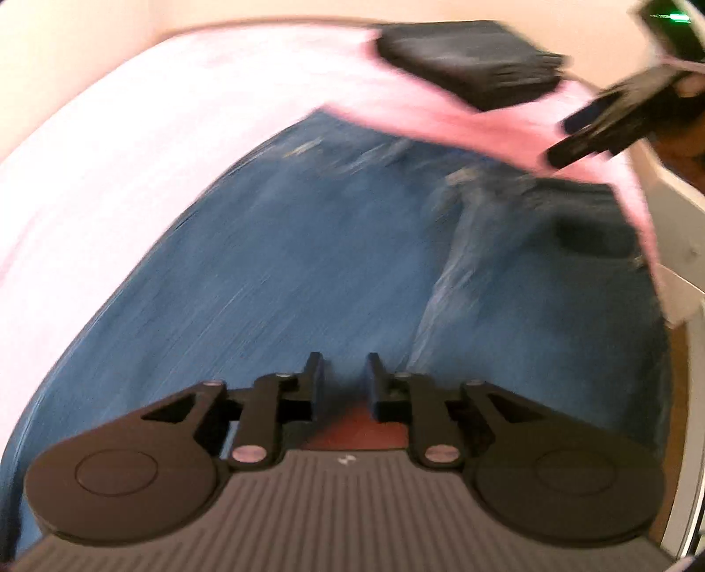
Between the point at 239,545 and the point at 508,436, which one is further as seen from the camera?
the point at 508,436

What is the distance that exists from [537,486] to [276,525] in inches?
1.86

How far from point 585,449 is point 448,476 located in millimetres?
33

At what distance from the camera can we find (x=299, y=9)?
622 mm

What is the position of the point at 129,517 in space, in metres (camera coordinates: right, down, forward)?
(-0.038, 0.040, 0.035)

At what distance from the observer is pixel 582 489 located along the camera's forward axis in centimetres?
4.1

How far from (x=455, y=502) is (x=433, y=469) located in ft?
0.037

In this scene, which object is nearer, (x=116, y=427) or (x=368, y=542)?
(x=368, y=542)

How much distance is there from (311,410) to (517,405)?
6.2 cm

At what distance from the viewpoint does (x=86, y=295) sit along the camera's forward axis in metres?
0.174

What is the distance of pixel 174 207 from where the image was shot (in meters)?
0.218

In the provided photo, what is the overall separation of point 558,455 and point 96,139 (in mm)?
526

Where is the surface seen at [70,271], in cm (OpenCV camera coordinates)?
(-22.2, -0.9, 18.7)

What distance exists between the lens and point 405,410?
0.312ft

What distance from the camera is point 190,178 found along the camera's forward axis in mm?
236

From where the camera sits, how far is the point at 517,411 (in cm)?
7.7

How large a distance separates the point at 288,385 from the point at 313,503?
56mm

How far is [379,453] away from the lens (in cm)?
6.3

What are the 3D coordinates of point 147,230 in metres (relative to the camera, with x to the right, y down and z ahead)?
(-0.151, -0.039, 0.206)

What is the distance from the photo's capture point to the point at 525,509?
0.132 ft
